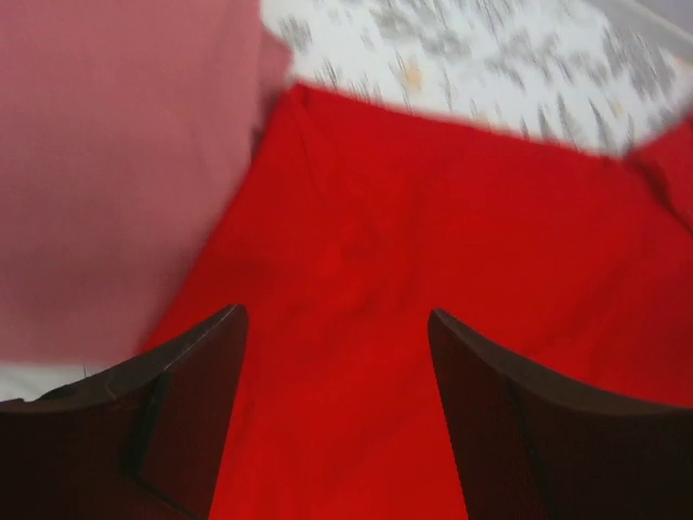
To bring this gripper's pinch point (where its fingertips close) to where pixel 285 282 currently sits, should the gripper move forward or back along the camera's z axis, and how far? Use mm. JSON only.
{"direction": "forward", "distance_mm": 68}

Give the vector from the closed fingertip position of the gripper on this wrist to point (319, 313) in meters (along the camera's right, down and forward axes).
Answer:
(-0.008, 0.008, 0.078)

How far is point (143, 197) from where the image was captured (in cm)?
19.2

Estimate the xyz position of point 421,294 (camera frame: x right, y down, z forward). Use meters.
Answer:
(0.050, 0.018, 0.252)

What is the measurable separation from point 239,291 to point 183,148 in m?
0.071

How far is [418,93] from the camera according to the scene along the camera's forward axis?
258 mm

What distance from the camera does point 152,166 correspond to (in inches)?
7.49

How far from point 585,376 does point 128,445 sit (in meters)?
0.302

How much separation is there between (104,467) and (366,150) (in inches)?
8.44

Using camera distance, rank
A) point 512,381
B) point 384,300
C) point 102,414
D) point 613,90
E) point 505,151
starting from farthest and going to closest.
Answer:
point 613,90 > point 505,151 > point 384,300 > point 512,381 > point 102,414

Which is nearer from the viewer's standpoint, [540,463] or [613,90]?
[540,463]

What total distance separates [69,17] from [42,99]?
0.035 metres

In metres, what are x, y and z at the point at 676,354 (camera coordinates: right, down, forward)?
(0.248, 0.066, 0.307)

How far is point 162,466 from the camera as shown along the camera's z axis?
3.25 inches

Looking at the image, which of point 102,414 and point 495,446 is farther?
point 495,446

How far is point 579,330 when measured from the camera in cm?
28.9

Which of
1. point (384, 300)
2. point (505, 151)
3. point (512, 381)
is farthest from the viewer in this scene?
point (505, 151)

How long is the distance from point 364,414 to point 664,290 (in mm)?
248

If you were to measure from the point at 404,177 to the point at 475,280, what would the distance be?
0.077 meters

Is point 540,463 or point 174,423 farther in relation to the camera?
point 174,423

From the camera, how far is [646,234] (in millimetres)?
312

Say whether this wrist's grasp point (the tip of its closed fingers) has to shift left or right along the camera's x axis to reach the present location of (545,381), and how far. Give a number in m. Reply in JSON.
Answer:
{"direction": "right", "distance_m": 0.042}

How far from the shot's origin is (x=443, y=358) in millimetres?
128

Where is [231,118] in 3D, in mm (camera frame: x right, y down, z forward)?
(-50, -68, 198)

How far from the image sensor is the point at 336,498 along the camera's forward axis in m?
0.236

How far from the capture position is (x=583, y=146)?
0.307 m

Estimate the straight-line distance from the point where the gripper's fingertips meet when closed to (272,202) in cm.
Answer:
9.0
